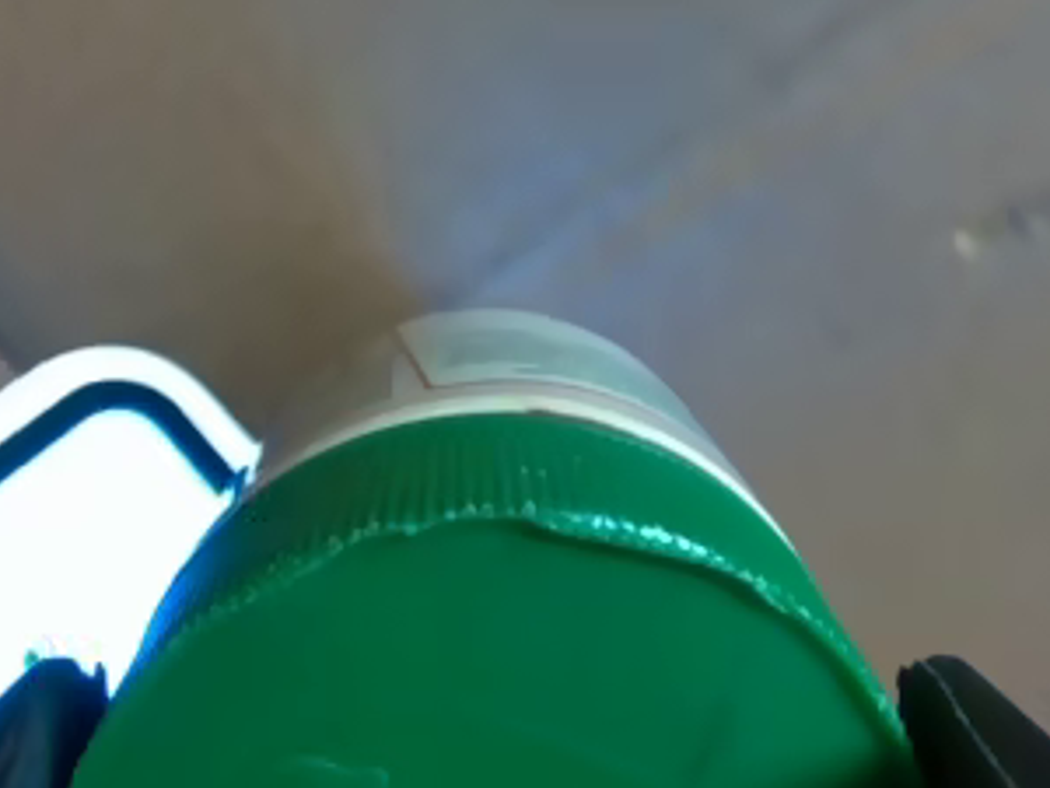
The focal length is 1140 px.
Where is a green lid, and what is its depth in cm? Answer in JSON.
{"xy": [498, 716], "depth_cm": 7.6}
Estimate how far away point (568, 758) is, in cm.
7.8
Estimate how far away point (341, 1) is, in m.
0.238
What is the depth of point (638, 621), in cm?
7.6
